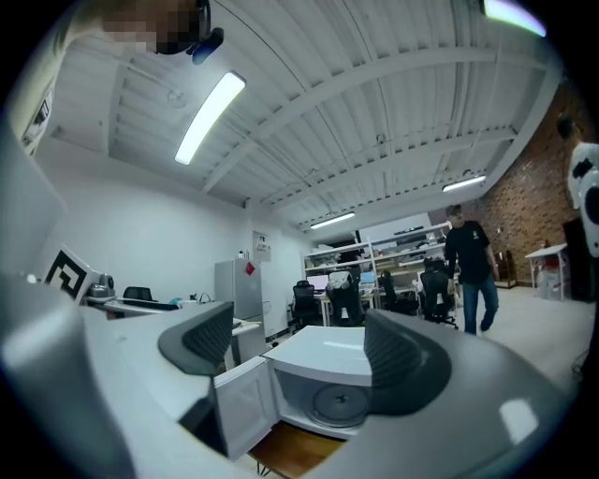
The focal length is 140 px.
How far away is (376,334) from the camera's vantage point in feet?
0.195

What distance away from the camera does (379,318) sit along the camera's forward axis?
2.39 inches

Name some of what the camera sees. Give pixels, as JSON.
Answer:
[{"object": "microwave", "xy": [322, 352]}]

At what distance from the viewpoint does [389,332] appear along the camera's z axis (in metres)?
0.053

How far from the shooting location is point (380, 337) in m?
0.057

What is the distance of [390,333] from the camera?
5.3 cm

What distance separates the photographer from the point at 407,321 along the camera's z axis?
2.10 inches

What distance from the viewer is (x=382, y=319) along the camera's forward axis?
0.060 meters
